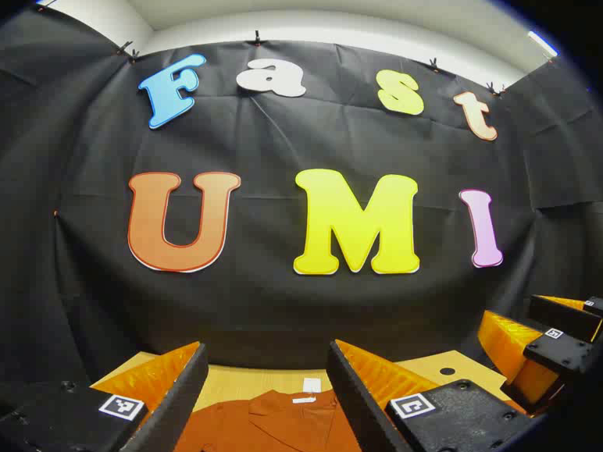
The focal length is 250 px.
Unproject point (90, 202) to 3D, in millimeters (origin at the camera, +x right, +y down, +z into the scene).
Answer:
(-520, -78, 456)

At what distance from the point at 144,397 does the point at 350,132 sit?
652 mm

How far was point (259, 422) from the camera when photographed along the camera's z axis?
30.1 centimetres

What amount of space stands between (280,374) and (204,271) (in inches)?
12.97

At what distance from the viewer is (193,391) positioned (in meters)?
0.08

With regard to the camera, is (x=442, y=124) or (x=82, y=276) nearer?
(x=82, y=276)

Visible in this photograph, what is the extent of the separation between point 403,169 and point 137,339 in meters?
0.85

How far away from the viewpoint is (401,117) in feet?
2.04

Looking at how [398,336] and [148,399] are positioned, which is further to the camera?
[398,336]

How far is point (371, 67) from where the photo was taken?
0.64 metres

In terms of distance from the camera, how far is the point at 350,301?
21.43 inches

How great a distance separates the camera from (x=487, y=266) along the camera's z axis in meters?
0.58

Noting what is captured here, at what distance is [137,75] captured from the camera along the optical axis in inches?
19.97

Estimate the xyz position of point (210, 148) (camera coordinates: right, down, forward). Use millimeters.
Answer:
(-205, -207, 525)

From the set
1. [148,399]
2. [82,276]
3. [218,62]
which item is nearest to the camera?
[148,399]

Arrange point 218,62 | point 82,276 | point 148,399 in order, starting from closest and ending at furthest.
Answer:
point 148,399, point 82,276, point 218,62

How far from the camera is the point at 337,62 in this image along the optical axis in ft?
2.03

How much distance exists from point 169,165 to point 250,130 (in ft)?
0.69

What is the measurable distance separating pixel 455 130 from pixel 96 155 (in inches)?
41.94

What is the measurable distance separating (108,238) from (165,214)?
0.553 ft

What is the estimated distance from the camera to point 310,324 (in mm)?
531

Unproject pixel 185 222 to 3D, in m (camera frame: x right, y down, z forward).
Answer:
(-0.251, -0.012, 0.502)
